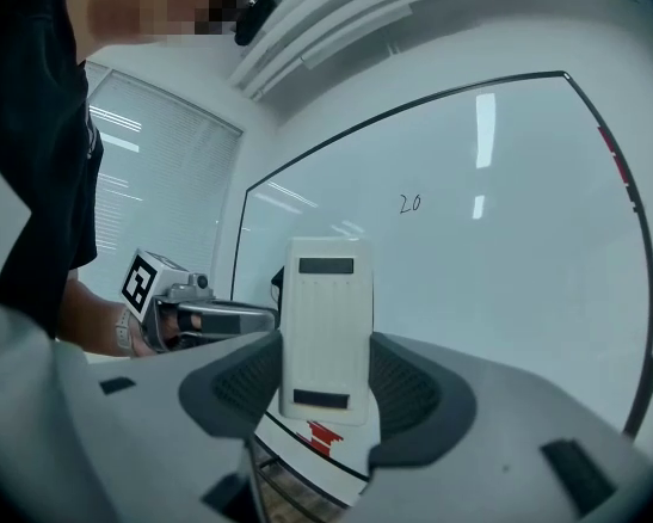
How far away does the white eraser located at [327, 328] sit from the point where this was shot?
9.8 cm
what depth is the spot at [251, 213] at
76.8 cm
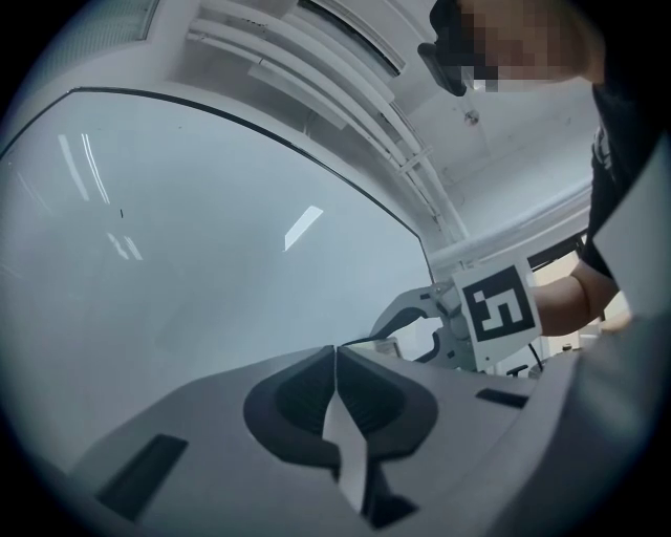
How far away does the spot at [469, 168] sit from the point where this was shot?
178.3 cm
what depth is the board located at [189, 241] at
12.1 cm
